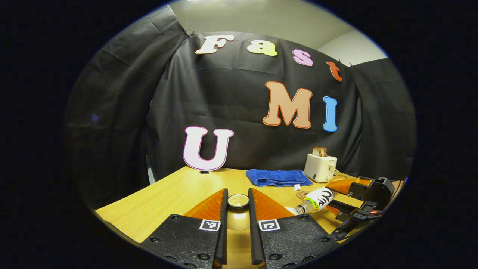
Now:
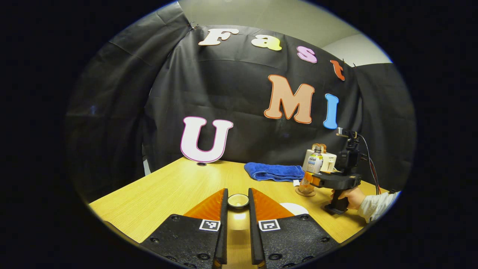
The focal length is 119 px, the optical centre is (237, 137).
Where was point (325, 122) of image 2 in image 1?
[324, 125]
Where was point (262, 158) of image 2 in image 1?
[263, 164]
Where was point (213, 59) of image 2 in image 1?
[211, 68]
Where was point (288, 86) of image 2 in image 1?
[285, 91]
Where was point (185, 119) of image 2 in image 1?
[186, 129]
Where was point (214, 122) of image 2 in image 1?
[215, 131]
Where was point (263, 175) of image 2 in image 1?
[264, 181]
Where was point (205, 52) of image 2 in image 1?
[202, 60]
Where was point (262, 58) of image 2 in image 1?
[259, 64]
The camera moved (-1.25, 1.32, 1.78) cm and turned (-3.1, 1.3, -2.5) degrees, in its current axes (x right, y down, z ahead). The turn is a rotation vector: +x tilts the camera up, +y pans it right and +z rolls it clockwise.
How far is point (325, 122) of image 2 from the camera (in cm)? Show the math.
Match in image 1: (324, 125)
Lens distortion: too large to triangulate
Depth: about 66.2 cm
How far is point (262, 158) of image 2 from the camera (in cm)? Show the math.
Match in image 1: (263, 164)
Lens distortion: too large to triangulate
Depth: about 71.8 cm
